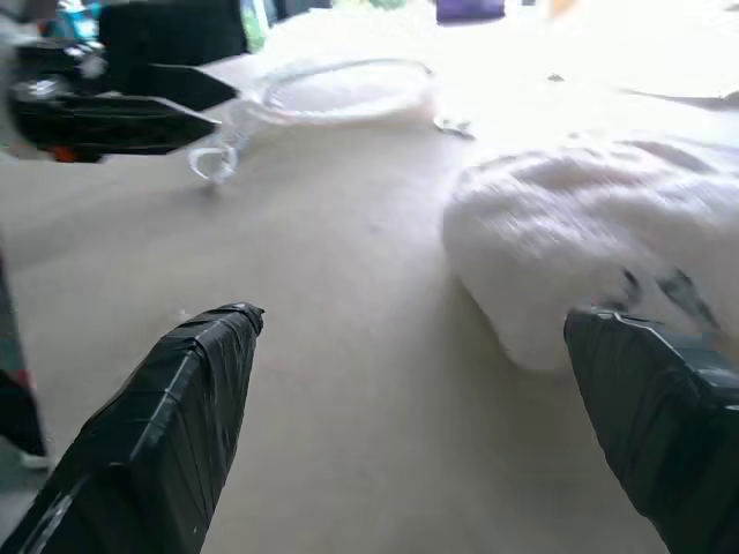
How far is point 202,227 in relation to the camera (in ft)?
0.909

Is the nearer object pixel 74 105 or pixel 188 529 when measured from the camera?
pixel 188 529

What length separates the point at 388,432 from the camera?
0.476ft

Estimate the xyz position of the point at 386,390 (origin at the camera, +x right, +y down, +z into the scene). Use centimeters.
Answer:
(0.8, 4.0, 16.0)

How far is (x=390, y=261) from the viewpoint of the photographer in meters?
0.217

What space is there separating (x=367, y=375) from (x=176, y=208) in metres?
0.204

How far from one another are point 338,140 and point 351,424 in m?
0.245

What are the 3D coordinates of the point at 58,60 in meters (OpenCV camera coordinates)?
(-0.165, -0.117, 0.240)

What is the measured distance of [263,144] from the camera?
0.357 meters

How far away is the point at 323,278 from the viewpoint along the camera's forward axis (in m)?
0.218

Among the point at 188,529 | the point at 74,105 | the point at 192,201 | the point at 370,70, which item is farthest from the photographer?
the point at 370,70

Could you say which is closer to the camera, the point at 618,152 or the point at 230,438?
the point at 230,438

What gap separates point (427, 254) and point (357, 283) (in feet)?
0.118

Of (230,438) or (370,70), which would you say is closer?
(230,438)

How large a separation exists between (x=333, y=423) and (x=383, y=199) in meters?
0.151

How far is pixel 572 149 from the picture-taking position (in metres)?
0.184

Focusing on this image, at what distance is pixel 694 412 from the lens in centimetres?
6.2

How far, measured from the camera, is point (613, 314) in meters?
0.085

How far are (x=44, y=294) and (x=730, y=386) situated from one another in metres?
0.296

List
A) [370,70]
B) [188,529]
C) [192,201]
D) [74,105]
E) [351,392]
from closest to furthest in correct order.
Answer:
[188,529]
[351,392]
[74,105]
[192,201]
[370,70]

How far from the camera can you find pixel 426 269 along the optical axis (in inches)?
8.06

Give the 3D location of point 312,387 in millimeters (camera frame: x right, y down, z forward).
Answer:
(-19, 41, 167)

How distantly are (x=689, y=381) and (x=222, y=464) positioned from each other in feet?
0.238
